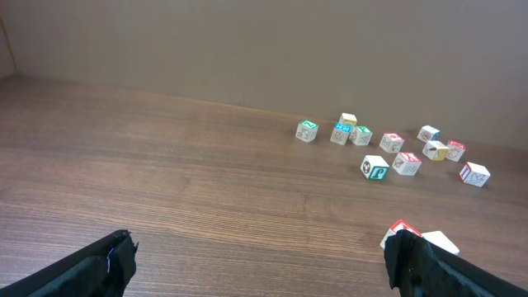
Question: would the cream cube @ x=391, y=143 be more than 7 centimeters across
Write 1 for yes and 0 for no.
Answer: 0

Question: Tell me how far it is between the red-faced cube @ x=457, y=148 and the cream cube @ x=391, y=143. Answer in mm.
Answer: ~142 millimeters

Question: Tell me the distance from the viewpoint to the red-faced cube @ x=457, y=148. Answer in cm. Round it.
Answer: ~54 centimeters

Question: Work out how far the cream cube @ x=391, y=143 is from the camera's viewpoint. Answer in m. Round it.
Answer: ~0.53 meters

